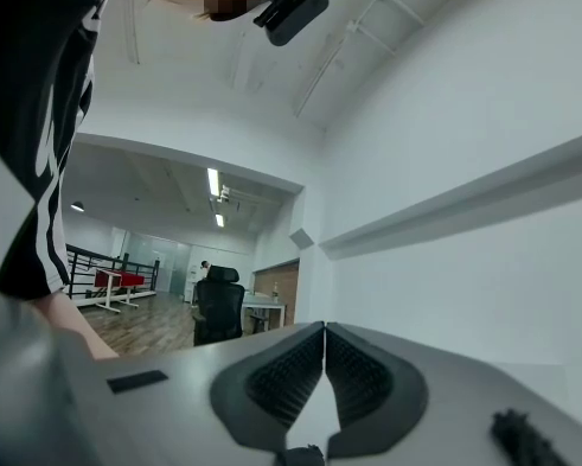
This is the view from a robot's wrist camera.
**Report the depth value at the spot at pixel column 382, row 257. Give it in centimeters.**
About 113.3 cm.

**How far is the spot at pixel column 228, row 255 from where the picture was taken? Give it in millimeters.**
About 5831 mm.

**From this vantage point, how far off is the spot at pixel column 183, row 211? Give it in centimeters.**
About 574.7 cm.

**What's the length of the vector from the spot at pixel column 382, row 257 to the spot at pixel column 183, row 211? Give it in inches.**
About 250.1 in.

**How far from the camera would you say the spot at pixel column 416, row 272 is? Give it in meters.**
About 0.843 m.

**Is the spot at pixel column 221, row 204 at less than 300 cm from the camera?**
No.

